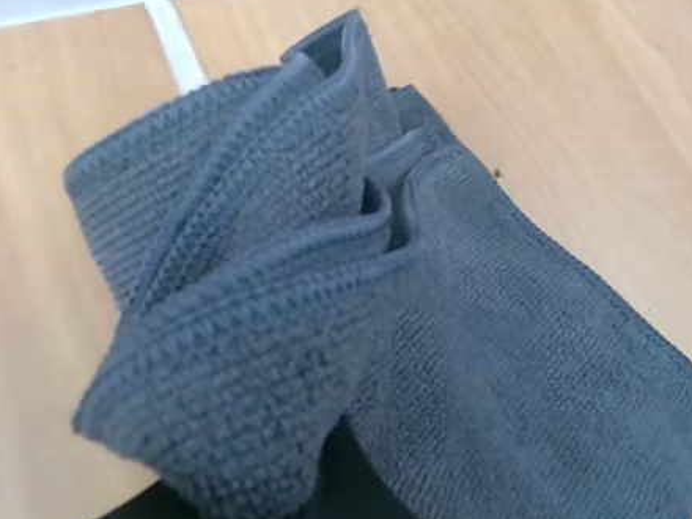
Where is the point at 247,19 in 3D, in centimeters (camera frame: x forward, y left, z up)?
(25.8, 4.1, 10.0)

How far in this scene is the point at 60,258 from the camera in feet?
0.68

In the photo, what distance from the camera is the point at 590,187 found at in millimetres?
262

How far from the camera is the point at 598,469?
17.9cm

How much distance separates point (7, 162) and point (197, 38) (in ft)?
0.29

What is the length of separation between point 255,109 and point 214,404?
6.1 cm

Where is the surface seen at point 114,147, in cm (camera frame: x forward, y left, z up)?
(12.3, 4.6, 2.2)

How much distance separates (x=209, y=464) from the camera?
0.276 ft

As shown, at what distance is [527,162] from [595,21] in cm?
9.5

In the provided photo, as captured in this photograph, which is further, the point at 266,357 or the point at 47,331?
the point at 47,331

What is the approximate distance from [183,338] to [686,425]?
6.98 inches

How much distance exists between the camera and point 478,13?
0.28 meters

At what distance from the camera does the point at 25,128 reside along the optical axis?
8.76 inches

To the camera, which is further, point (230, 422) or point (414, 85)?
point (414, 85)

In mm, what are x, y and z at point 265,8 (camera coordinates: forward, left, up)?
(262, 34, 106)

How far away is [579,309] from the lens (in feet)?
0.67

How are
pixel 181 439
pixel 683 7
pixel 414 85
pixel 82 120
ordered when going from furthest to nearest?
pixel 683 7 → pixel 414 85 → pixel 82 120 → pixel 181 439

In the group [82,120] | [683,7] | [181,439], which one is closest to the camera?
[181,439]

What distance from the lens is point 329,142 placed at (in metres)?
0.12

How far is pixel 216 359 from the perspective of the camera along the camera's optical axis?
8.7 cm

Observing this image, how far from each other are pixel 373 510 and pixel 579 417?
130mm

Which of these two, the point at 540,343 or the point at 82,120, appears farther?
the point at 82,120

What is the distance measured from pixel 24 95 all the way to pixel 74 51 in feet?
0.09
